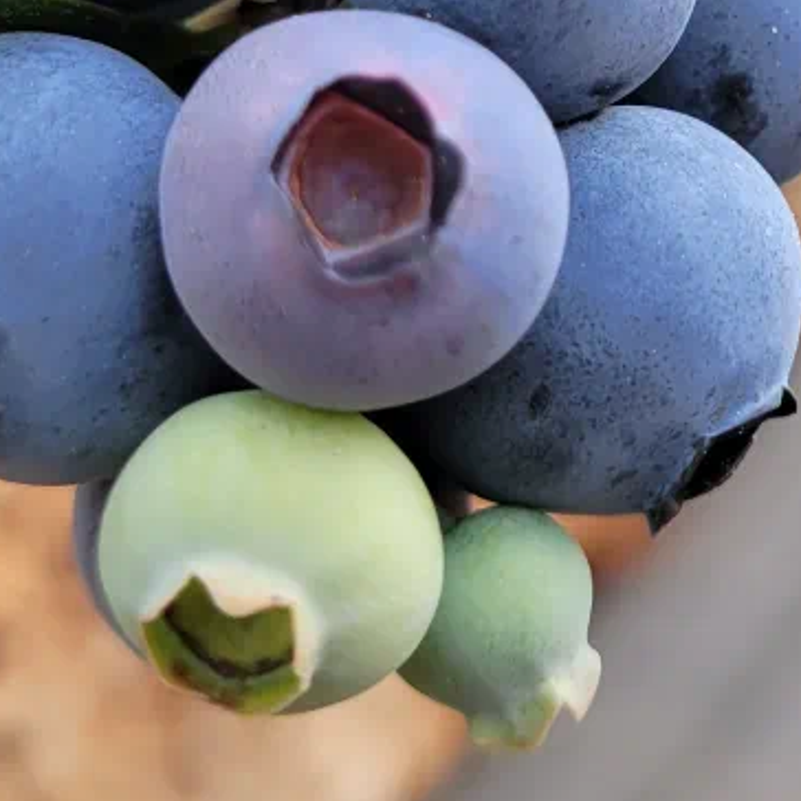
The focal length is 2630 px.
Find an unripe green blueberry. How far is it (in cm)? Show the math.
Pixel: (269, 555)
Edges: (102, 520), (436, 590)
Apparent size = √((436 - 102)² + (590 - 520)²) = 341 px
Physical size ≈ 1.2 cm
Distance from the camera = focal length × physical size / apparent size = 2630 × 1.2 / 341 = 9.3 cm
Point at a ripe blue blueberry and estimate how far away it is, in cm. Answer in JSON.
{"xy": [18, 258], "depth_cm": 9.6}
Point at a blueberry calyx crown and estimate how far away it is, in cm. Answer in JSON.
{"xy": [366, 177], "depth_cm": 9.2}
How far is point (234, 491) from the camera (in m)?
0.093
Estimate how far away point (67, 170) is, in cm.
9.6
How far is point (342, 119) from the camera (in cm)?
9.0
